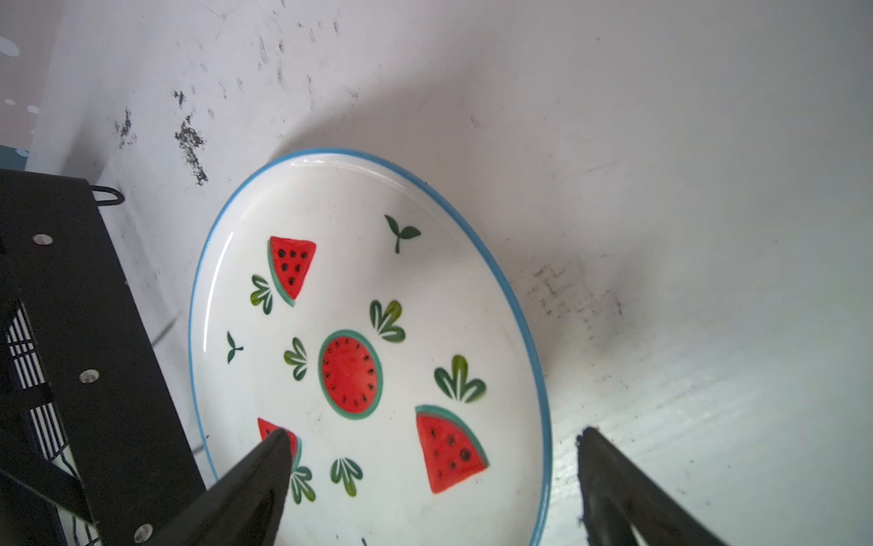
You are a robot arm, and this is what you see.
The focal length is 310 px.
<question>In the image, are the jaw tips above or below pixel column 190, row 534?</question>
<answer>Above.</answer>
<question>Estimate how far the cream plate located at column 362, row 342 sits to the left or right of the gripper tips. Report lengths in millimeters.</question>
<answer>33 mm left.</answer>
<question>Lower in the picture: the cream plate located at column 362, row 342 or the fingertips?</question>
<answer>The fingertips.</answer>
